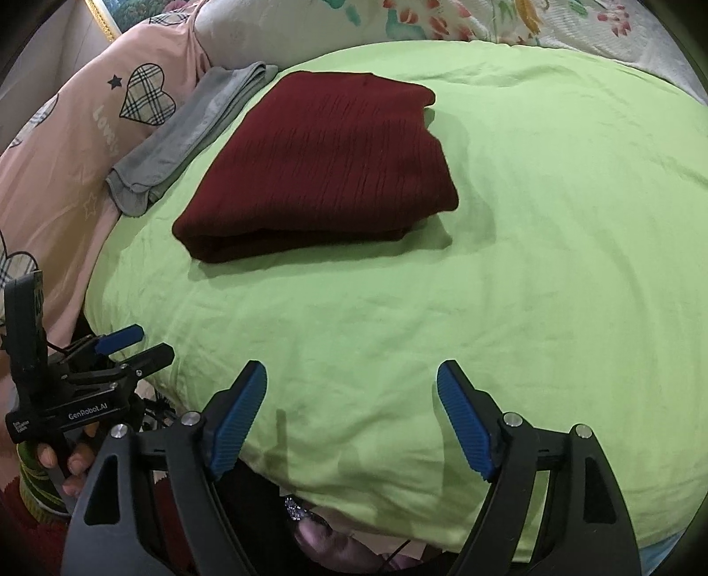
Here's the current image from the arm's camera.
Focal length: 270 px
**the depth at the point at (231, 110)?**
It's roughly 476 mm from the lens.

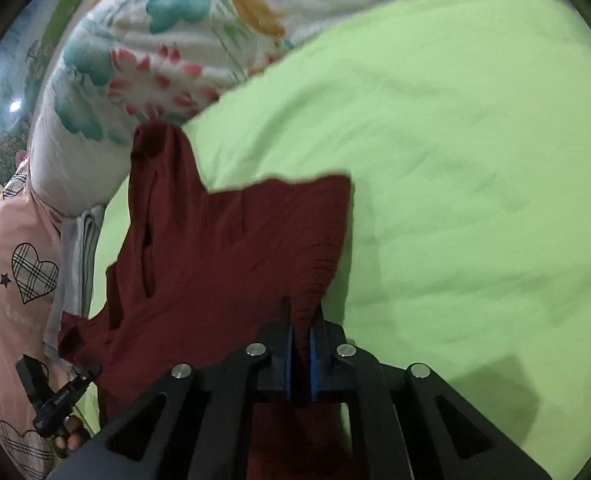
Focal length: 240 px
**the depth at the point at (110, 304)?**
It's roughly 279 mm from the lens.

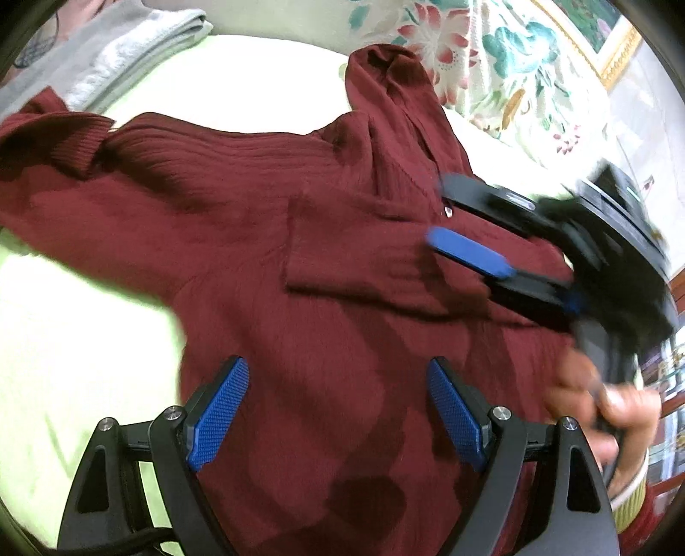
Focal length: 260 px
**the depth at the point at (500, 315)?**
It's roughly 213 mm from the lens.

